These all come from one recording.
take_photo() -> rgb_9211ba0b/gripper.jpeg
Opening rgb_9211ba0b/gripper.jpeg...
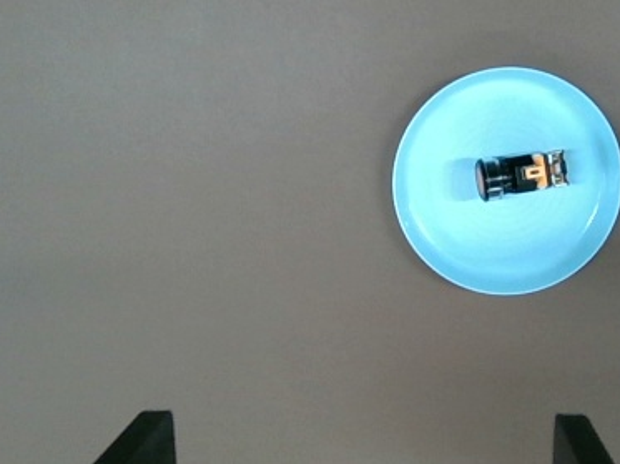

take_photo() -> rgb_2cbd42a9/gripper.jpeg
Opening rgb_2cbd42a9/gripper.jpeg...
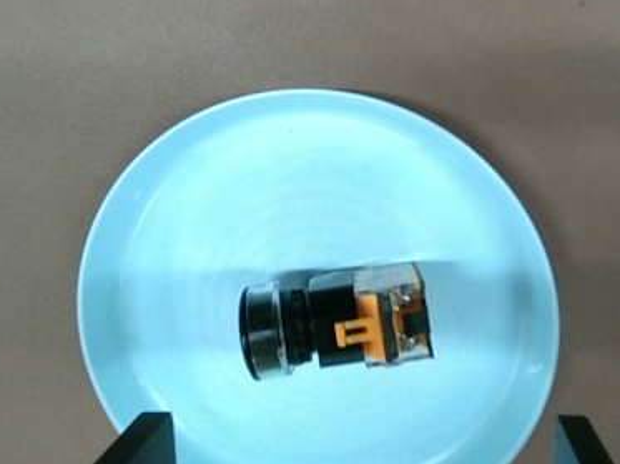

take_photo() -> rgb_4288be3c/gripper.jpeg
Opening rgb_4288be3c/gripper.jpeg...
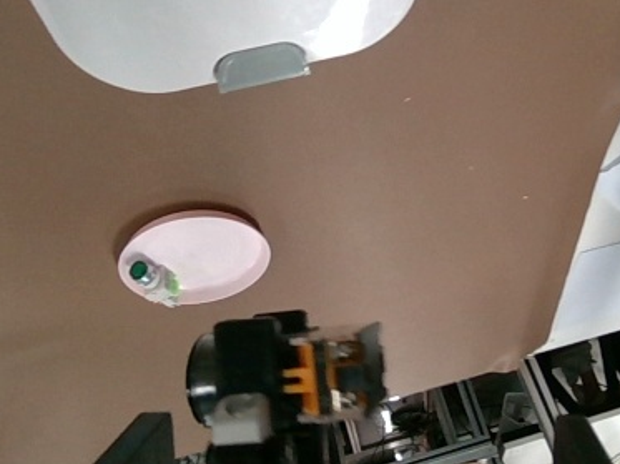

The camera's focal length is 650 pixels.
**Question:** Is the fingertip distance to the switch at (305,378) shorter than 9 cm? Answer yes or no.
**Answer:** no

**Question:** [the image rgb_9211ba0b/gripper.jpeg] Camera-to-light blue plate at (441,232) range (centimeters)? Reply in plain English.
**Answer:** Looks like 54.7 cm.

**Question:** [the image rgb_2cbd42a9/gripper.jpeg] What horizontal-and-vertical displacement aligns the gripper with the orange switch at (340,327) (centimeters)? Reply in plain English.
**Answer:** Adjust 1.2 cm to the left and 1.5 cm up.

